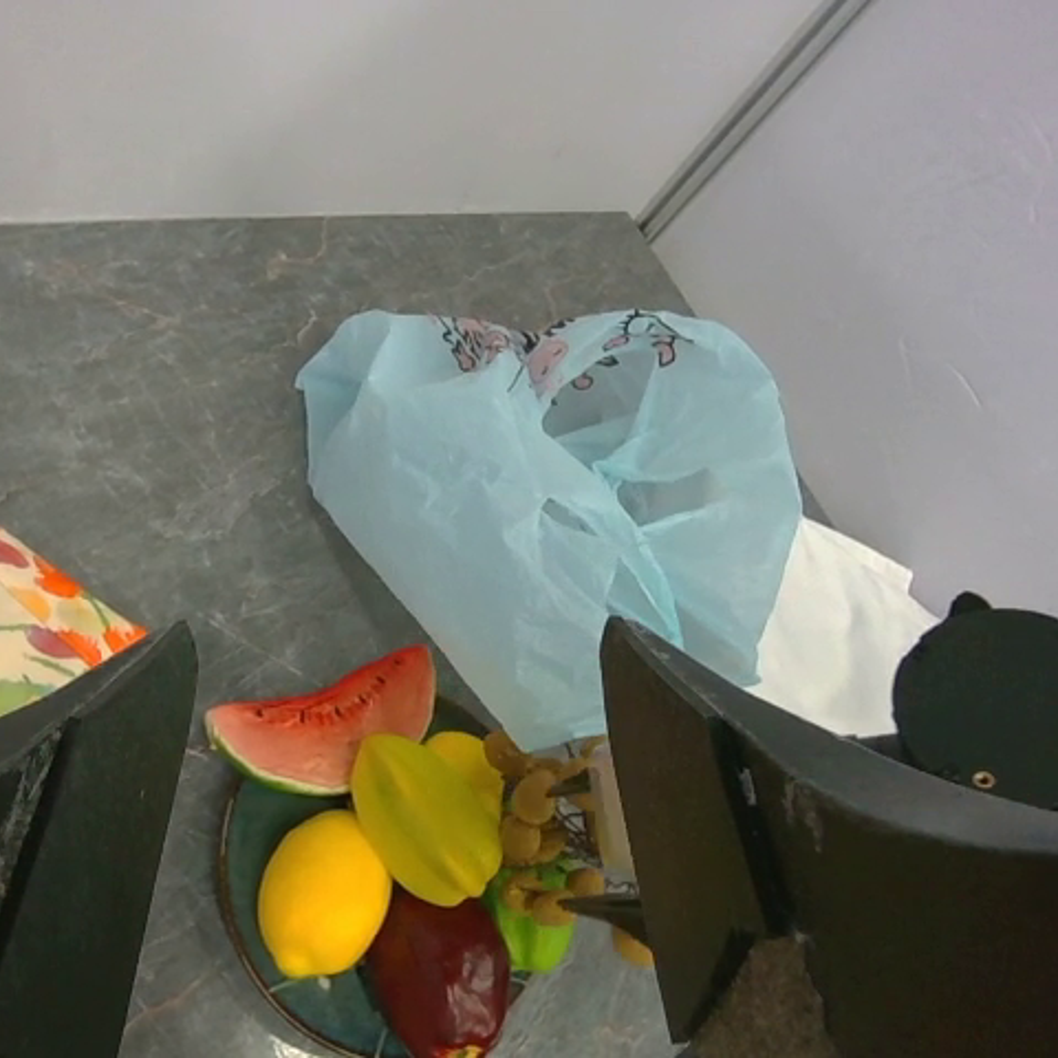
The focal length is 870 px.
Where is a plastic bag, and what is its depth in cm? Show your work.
Location: (660, 483)
Endpoints: (341, 531), (795, 527)
Apparent span = √((795 − 341)² + (531 − 527)²) = 454 px
Actual span ≈ 30.2 cm
Depth = focal length × actual span ÷ apparent span = 870 × 30.2 ÷ 454 = 57.9 cm
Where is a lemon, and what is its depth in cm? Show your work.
Location: (327, 887)
Endpoints: (284, 838), (357, 959)
Apparent span = √((357 − 284)² + (959 − 838)²) = 141 px
Actual span ≈ 7.0 cm
Depth = focal length × actual span ÷ apparent span = 870 × 7.0 ÷ 141 = 43.2 cm
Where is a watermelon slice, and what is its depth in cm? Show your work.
Location: (296, 743)
Endpoints: (319, 693), (348, 788)
Apparent span = √((348 − 319)² + (788 − 693)²) = 99 px
Actual span ≈ 5.6 cm
Depth = focal length × actual span ÷ apparent span = 870 × 5.6 ÷ 99 = 49.2 cm
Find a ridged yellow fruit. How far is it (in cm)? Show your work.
Location: (424, 816)
Endpoints: (368, 736), (474, 895)
Apparent span = √((474 − 368)² + (895 − 736)²) = 191 px
Actual span ≈ 9.7 cm
Depth = focal length × actual span ÷ apparent span = 870 × 9.7 ÷ 191 = 44.2 cm
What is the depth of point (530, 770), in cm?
47.9
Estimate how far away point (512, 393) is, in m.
0.553
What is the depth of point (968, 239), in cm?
78.3
